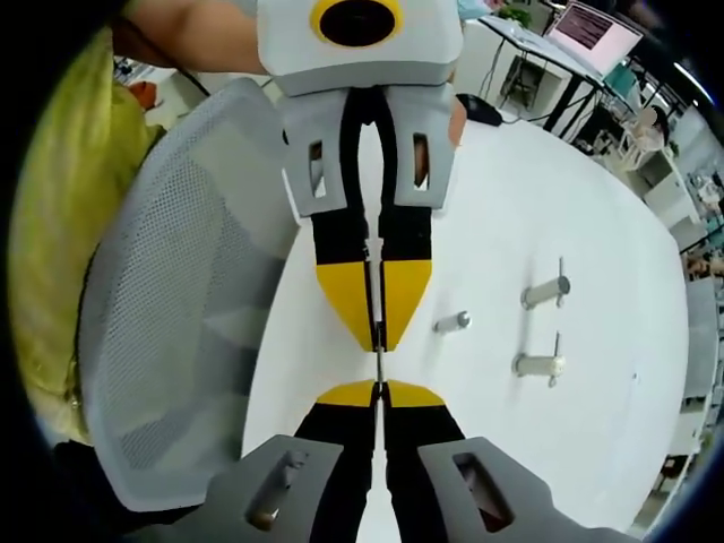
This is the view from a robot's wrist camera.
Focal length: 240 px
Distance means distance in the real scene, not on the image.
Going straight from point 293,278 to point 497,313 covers 21.8 centimetres.
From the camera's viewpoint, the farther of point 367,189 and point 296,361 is point 367,189.
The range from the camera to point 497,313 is 23.1 centimetres.
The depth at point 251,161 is 20.3 centimetres.
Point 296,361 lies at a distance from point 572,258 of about 37.8 centimetres.
